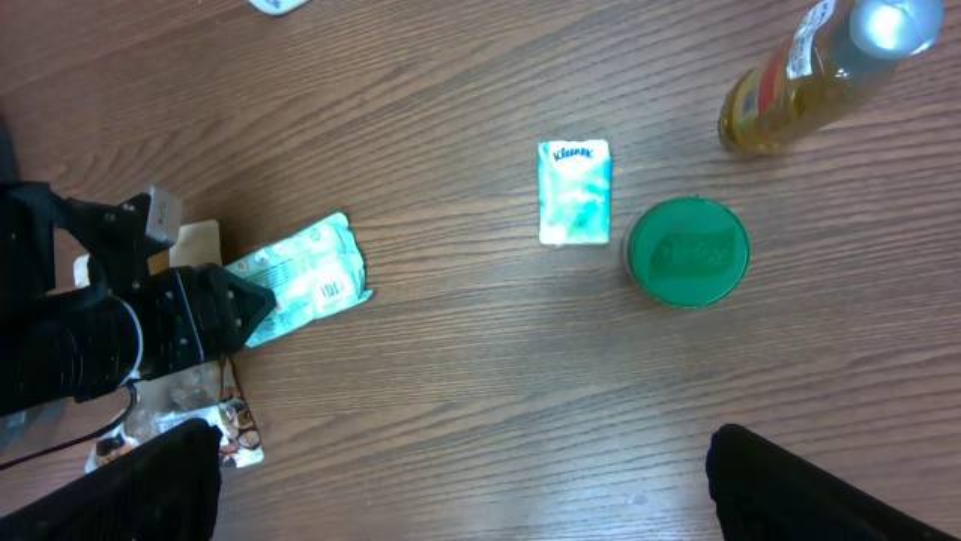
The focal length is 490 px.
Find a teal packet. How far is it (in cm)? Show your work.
Pixel: (308, 265)
Opposite edges: (280, 240), (311, 318)
Apparent size = √((311 − 280)² + (318 − 240)²) = 84 px
Actual size ≈ 7.2 cm
Depth = focal length × actual size ÷ apparent size = 490 × 7.2 ÷ 84 = 42.0 cm
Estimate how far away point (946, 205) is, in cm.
32.4
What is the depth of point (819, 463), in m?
0.350
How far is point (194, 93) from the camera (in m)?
0.446
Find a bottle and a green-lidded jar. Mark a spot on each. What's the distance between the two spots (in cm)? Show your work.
Bottle: pixel (829, 68), depth ≈ 21.4 cm
Green-lidded jar: pixel (685, 248), depth ≈ 28.3 cm
Offset in the image plane ≈ 8.5 cm
Depth offset = 28.3 − 21.4 = 6.9 cm
Total distance = √(offset in the image plane² + depth offset²) = √(8.5² + 6.9²) = 10.9 cm
